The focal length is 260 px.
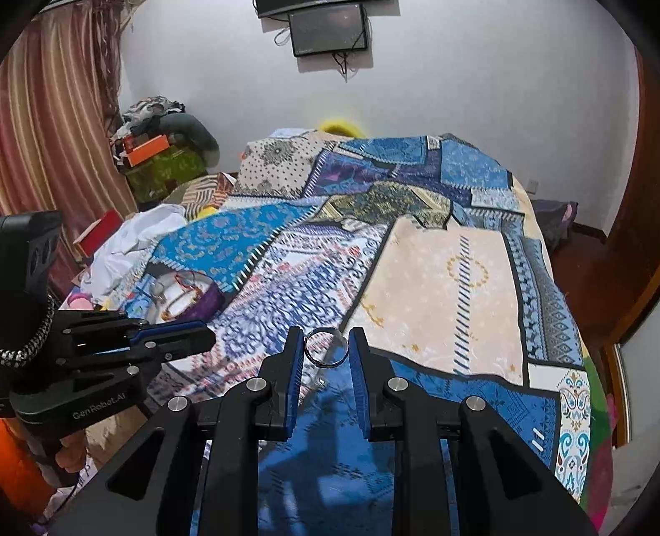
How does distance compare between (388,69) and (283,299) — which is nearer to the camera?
(283,299)

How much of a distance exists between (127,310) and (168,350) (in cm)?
26.7

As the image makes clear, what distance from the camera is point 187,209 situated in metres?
0.969

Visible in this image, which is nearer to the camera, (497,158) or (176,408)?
(176,408)

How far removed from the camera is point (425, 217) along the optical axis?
0.361m

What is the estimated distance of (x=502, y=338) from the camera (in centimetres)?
19.2

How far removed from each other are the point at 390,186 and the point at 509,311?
13.73 inches

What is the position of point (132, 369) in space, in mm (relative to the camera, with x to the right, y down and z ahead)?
(-100, 51, 94)

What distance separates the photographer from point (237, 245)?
371 millimetres

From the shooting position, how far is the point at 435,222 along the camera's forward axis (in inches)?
14.47

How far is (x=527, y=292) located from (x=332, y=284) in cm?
22.2

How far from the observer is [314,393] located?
16.5 centimetres

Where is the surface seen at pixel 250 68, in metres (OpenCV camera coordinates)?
(-0.470, -1.217, 1.161)

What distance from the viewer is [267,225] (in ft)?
1.376

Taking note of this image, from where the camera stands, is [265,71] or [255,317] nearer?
[255,317]

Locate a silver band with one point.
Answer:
(325,346)

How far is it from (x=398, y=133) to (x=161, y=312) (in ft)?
4.742

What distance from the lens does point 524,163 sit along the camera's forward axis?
113.4 centimetres
